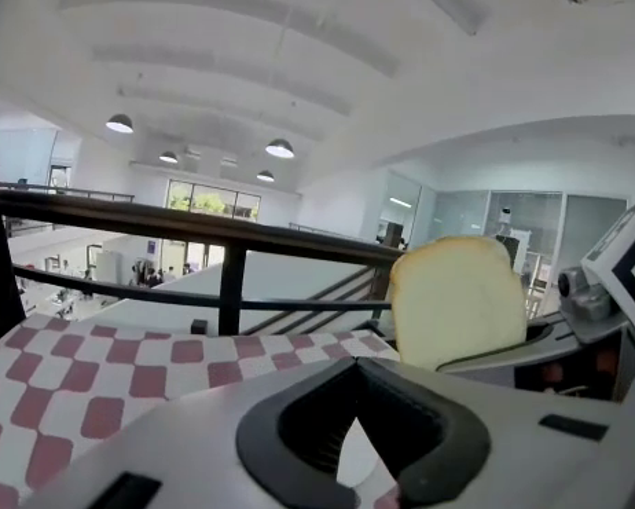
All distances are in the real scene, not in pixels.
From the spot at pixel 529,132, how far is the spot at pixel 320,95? 12.1 feet
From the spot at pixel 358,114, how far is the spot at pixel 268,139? 9.2 feet
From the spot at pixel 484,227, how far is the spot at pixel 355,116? 10.5 feet
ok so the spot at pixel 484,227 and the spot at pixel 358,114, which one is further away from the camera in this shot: the spot at pixel 358,114
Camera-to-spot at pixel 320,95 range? 11.5 feet
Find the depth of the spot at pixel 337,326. 7.2 feet
